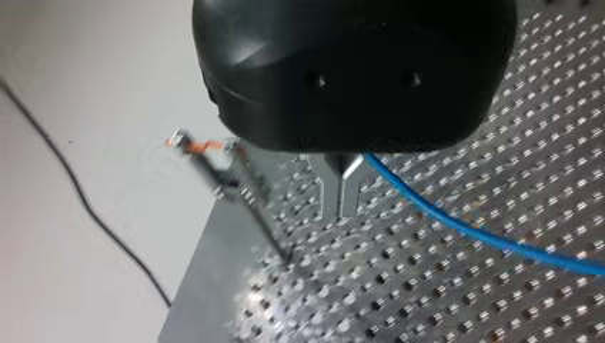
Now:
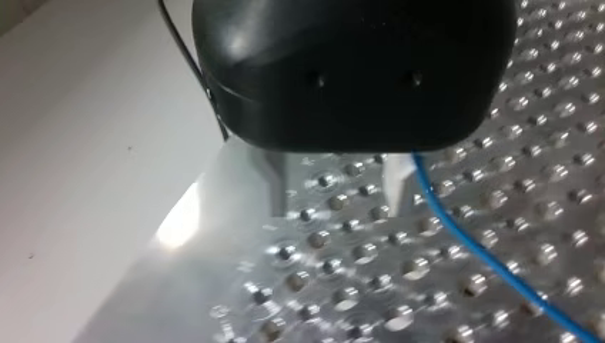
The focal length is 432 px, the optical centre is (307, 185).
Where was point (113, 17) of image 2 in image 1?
out of view
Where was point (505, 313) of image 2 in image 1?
out of view
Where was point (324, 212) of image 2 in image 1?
out of view
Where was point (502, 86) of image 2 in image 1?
[342, 280]
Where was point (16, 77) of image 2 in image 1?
out of view
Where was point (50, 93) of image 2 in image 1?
out of view
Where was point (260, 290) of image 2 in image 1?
out of view
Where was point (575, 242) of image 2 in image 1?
out of view
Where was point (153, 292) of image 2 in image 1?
out of view
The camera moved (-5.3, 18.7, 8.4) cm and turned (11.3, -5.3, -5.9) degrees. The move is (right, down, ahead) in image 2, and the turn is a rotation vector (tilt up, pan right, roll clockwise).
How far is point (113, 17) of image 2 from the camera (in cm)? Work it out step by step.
Match in image 1: out of view, so can't triangulate
Depth by eye ~ 188.1 cm
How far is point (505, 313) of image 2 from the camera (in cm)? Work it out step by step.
Match in image 1: out of view, so can't triangulate
Depth by eye ~ 14.7 cm
